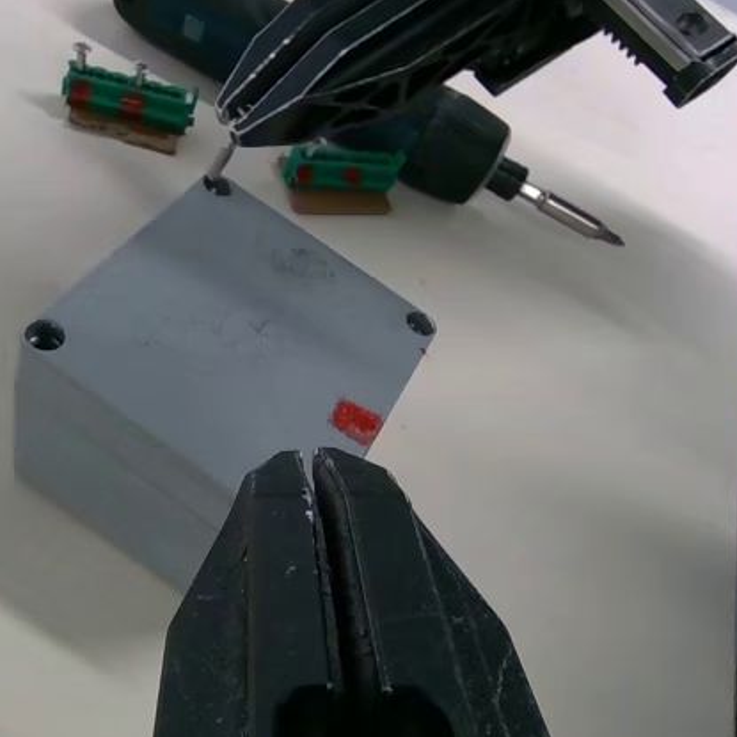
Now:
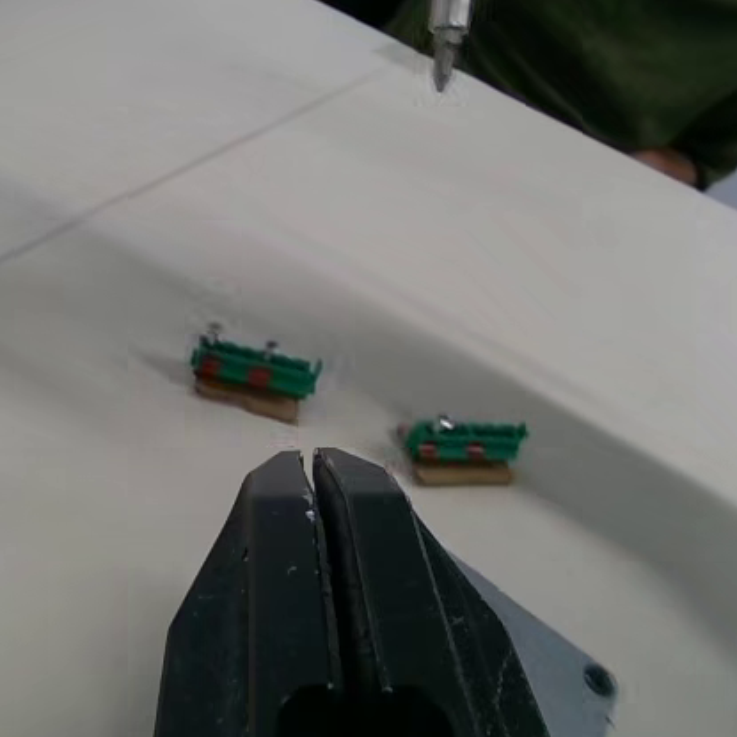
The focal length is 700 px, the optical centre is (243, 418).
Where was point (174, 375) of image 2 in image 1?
[50, 109]
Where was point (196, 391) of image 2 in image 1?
[70, 122]
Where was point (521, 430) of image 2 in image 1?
[397, 159]
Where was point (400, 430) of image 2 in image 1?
[280, 162]
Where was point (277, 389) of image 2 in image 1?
[153, 118]
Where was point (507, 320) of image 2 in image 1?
hidden
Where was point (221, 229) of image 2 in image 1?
out of view
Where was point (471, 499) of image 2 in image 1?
[348, 227]
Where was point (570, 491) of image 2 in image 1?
[446, 222]
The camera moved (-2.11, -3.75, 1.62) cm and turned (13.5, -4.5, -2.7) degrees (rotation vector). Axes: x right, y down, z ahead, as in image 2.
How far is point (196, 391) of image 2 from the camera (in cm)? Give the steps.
Match in image 1: (70, 122)
Lens distortion: small
With the camera's turn undone = (70, 122) rotated by (-13.5, 4.5, 2.7) degrees = (146, 299)
Disparity in y = 299 − 391 = -92 px
Pixels from centre = 299 − 418 = -119 px
Depth = (focal length × move down − pixels from centre × move ahead) / disparity = (700 × (-3.75) − (-119) × 1.62) / (-92) = (-2625 − (-192.78)) / (-92) = -2432.22 / (-92) = 26.4 cm
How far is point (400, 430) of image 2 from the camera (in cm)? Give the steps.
Match in image 1: (280, 162)
Lens distortion: small
With the camera's turn undone = (280, 162) rotated by (-13.5, 4.5, 2.7) degrees = (340, 339)
Disparity in y = 339 − 430 = -91 px
Pixels from centre = 339 − 418 = -79 px
Depth = (focal length × move down − pixels from centre × move ahead) / disparity = (700 × (-3.75) − (-79) × 1.62) / (-91) = (-2625 − (-127.98)) / (-91) = -2497.02 / (-91) = 27.4 cm
